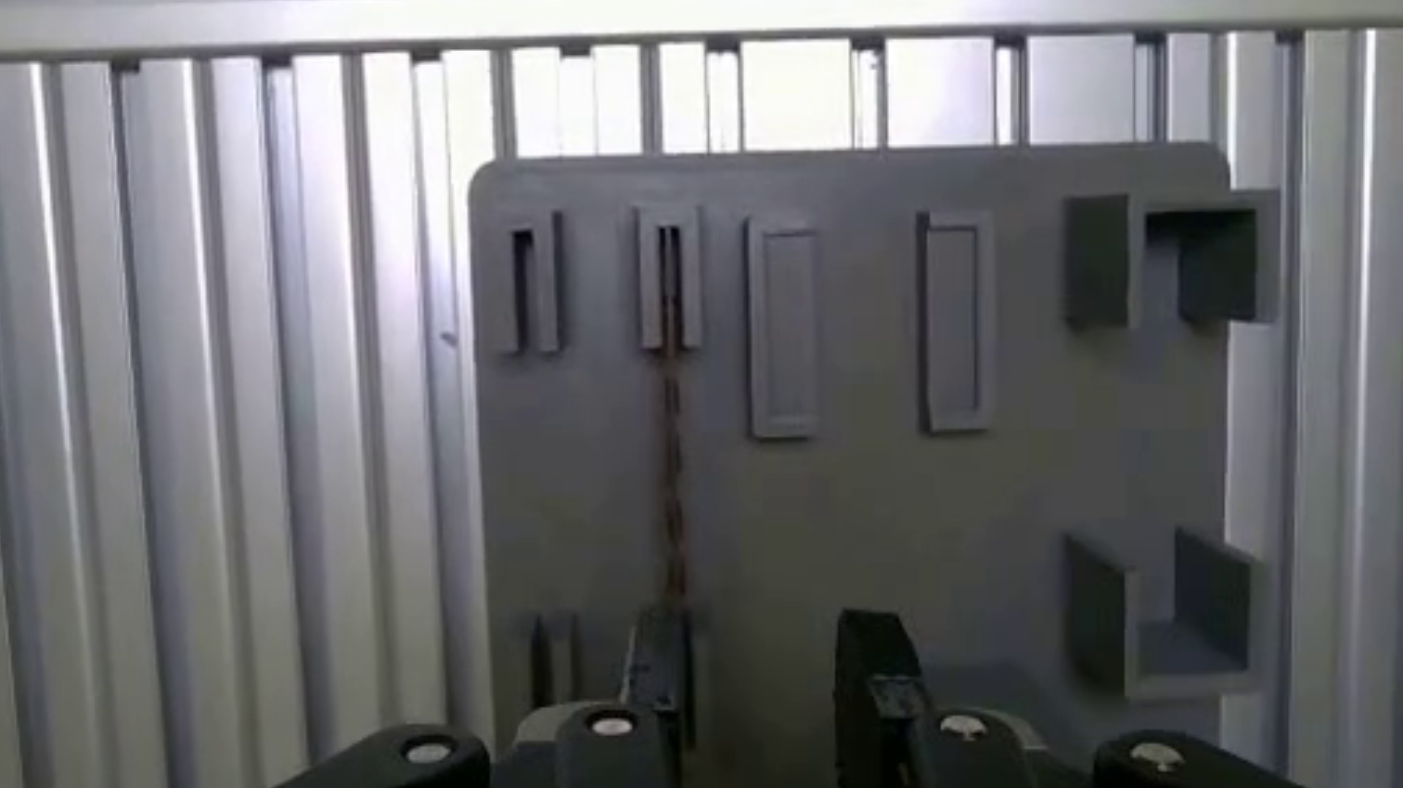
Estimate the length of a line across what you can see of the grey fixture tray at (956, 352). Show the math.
Physical size ≈ 20.4 cm
Edge pixels: (488, 542), (1220, 521)
Size in the image = √((1220 − 488)² + (542 − 521)²) = 732 px
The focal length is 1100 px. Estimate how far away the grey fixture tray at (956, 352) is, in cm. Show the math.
Distance from the camera = focal length × physical size ÷ size in the image = 1100 × 20.4 ÷ 732 = 30.7 cm
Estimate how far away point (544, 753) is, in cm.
11.7
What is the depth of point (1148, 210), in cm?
26.1
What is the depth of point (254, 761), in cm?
30.7
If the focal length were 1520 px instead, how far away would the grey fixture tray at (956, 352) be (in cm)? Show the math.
Distance from the camera = focal length × physical size ÷ size in the image = 1520 × 20.4 ÷ 732 = 42.4 cm
